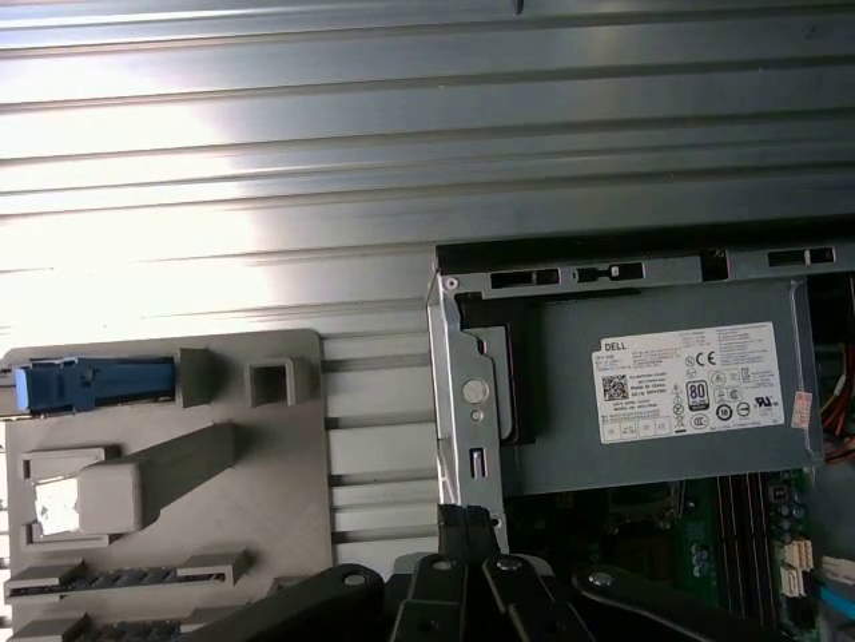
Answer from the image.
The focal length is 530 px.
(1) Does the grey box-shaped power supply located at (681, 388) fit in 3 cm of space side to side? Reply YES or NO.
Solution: NO
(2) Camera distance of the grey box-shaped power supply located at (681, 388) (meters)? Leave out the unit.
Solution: 0.216
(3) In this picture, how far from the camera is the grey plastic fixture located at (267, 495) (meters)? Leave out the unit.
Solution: 0.362
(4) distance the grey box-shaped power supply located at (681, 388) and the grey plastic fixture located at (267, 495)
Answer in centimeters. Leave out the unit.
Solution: 27.5
